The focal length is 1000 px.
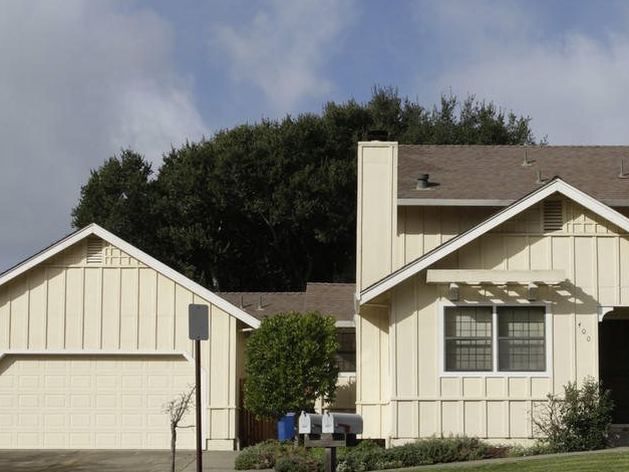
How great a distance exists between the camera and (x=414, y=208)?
891 inches

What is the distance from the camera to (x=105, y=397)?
22.8 metres

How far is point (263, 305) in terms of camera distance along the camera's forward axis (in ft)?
96.2

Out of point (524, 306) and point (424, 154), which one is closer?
point (524, 306)

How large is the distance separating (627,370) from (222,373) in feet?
29.4

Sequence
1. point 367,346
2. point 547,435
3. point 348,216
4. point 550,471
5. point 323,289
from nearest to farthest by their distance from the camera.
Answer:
1. point 550,471
2. point 547,435
3. point 367,346
4. point 323,289
5. point 348,216

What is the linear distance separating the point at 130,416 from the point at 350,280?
22.7 meters

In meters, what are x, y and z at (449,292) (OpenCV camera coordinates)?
(2.60, 1.09, 19.07)

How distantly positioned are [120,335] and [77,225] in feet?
86.3

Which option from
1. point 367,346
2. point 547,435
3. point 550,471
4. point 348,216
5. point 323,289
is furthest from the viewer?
point 348,216

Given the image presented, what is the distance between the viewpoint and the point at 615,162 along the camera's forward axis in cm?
2454

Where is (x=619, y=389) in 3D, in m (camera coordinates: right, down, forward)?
(6.46, 3.24, 21.00)

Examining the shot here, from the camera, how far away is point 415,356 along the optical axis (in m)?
19.2

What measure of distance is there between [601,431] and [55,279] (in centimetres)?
1253

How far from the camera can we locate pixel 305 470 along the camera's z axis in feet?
55.2

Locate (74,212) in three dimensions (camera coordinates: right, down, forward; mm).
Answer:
(-11673, -1150, 48673)

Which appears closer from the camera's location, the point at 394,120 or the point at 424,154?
the point at 424,154

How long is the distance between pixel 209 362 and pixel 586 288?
8748mm

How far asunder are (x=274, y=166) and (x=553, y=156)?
65.3ft

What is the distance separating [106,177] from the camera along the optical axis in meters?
46.5

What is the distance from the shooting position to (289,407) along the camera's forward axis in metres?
21.6

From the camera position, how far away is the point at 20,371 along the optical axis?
23.0m

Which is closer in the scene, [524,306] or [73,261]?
[524,306]
